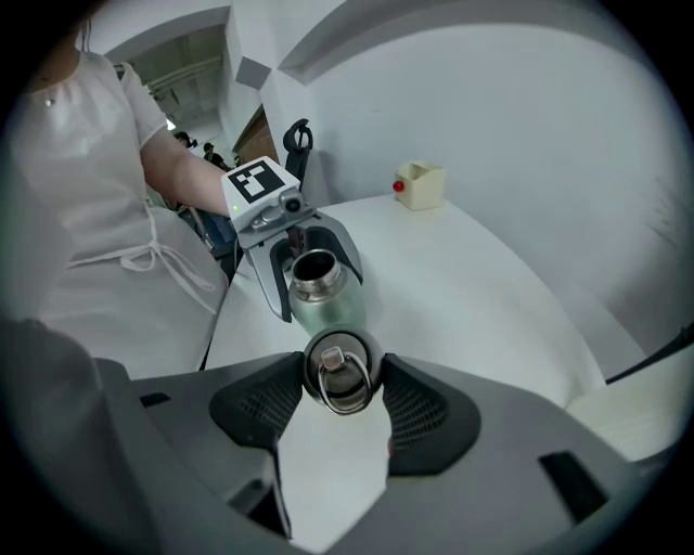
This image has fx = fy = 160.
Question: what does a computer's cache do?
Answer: It keeps recently or often used data somewhere fast so it can be fetched again quickly.

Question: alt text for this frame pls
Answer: Fisheye view of two grippers over a white table, with a person in a light outfit on the left.

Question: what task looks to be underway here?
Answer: It looks like a bottle is being opened or closed, with one gripper on the bottle and the other on its cap.

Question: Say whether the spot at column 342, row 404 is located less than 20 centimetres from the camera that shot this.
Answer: yes

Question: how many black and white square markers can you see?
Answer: There is one, on top of the other gripper device.

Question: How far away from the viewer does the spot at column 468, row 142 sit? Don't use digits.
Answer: thirty-seven centimetres

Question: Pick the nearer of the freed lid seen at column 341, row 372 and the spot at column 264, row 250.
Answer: the freed lid seen at column 341, row 372

